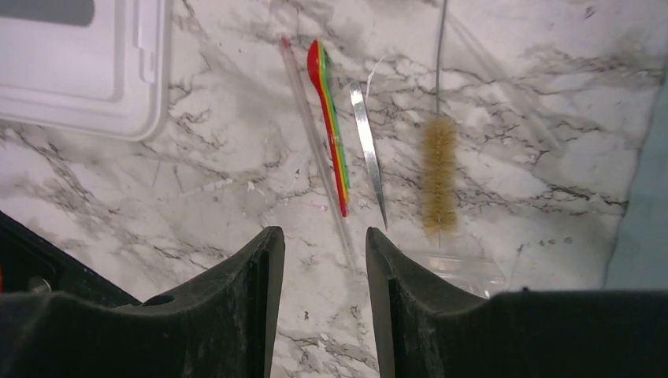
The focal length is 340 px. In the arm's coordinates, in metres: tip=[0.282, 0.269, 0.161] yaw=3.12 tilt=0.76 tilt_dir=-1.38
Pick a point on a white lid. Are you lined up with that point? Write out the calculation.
White lid: at (84, 59)
Going straight down, the gripper lands at: (363, 191)
Error right in the picture ≈ -0.249 m
Error up in the picture ≈ 0.117 m
Picture right, in the arm's axes = (cos(yaw), sin(yaw)) = (cos(3.12), sin(3.12)) = (-1.000, 0.022)
Picture up, in the arm's axes = (-sin(yaw), cos(yaw)) = (-0.022, -1.000)
Move = error right × picture right + error up × picture up = -0.249 × (-1.000, 0.022) + 0.117 × (-0.022, -1.000) = (0.246, -0.122) m
New position = tip + move = (0.282, 0.269) + (0.246, -0.122) = (0.528, 0.147) m
Distance to move = √(0.246² + (-0.122)²) = 0.275 m
Lined up (within 0.02 m)? 0.275 ≥ 0.02, so no
